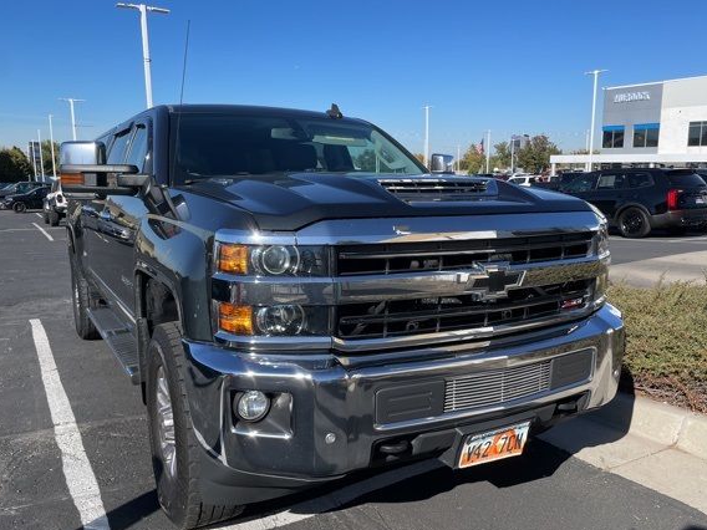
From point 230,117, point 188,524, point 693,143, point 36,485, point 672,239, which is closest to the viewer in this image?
point 188,524

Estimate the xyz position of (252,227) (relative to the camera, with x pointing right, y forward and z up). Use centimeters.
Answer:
(-38, 236, 14)

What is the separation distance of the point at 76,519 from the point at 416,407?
1844mm

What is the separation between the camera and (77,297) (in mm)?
6447

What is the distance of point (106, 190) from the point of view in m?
3.51

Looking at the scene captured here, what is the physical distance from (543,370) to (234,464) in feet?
4.51

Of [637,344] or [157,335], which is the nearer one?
[157,335]

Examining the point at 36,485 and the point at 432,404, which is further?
the point at 36,485

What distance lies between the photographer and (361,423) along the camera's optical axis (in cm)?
233

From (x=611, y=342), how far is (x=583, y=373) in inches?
10.0

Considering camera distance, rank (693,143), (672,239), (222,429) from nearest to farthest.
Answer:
(222,429), (672,239), (693,143)

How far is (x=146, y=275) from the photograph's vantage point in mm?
3428

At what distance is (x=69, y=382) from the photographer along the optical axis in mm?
5114

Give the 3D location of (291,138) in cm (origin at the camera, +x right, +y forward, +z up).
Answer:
(-40, 408, 81)

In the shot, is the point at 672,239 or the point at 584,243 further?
the point at 672,239

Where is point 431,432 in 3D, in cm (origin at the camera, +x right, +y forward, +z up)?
(30, 249, -65)

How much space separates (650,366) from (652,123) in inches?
2272

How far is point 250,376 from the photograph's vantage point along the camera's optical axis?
89.3 inches

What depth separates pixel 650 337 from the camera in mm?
4580

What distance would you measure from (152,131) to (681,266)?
8.68 m

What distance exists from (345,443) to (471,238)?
94 centimetres

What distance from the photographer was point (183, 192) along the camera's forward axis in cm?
311

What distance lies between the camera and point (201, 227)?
263 centimetres
